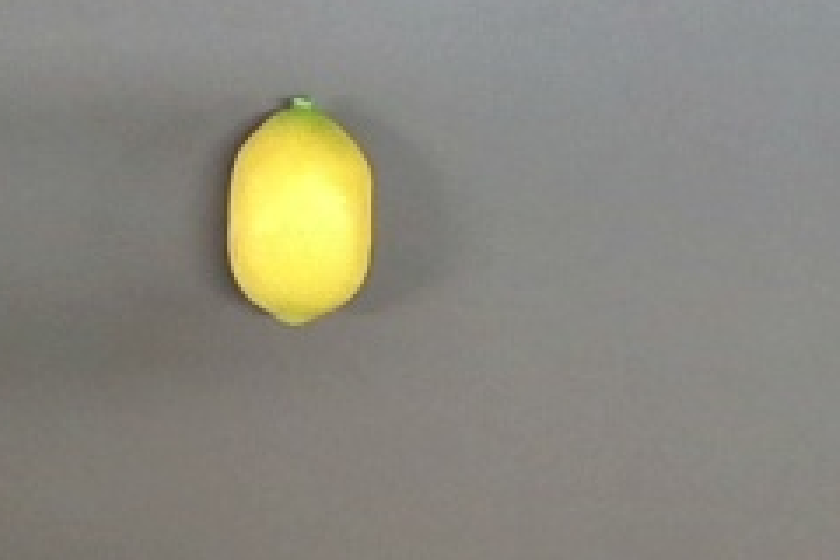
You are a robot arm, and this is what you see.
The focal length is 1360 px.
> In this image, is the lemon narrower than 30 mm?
No.
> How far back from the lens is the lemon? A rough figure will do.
531 mm.
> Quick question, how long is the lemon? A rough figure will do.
91 mm.
